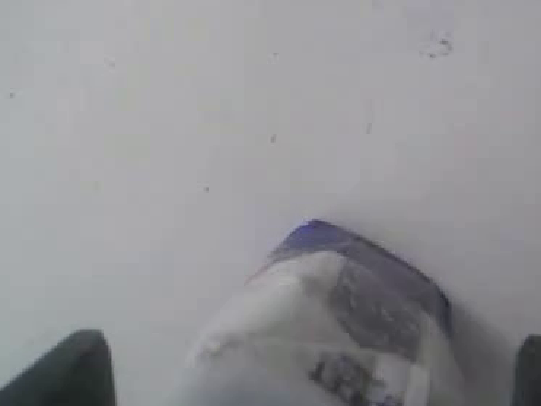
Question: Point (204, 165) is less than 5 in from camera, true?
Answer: no

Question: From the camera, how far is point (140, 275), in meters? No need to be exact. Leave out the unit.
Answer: 0.19

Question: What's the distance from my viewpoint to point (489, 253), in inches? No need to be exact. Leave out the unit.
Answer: 7

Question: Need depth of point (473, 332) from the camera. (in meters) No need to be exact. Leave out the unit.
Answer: 0.18

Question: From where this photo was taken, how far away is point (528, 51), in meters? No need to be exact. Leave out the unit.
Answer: 0.17

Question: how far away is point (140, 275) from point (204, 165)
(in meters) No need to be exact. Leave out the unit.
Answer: 0.03

